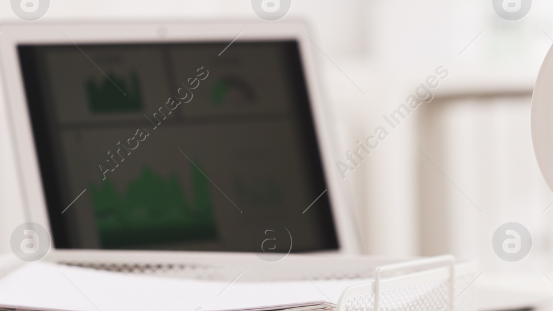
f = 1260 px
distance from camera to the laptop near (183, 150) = 95.3 centimetres
